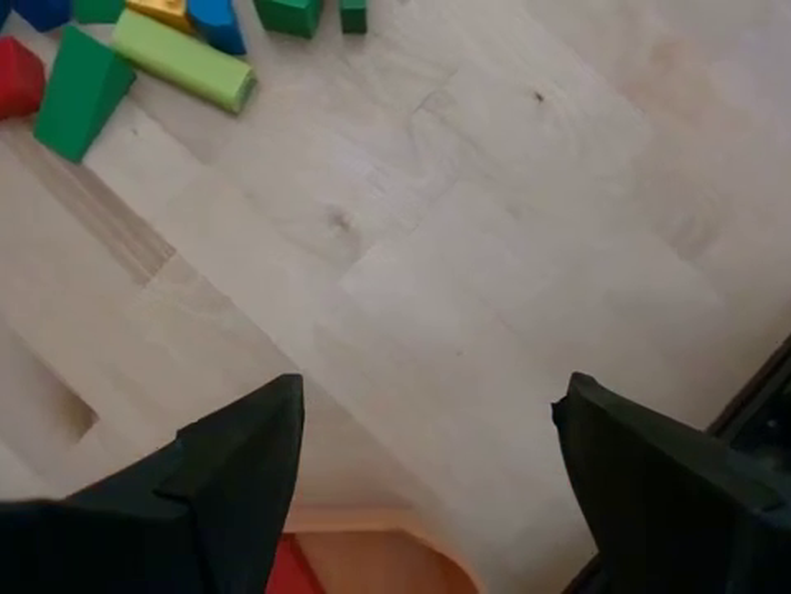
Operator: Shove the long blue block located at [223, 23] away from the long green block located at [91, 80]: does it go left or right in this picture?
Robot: right
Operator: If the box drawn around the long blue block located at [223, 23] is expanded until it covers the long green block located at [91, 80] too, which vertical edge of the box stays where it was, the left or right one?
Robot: right
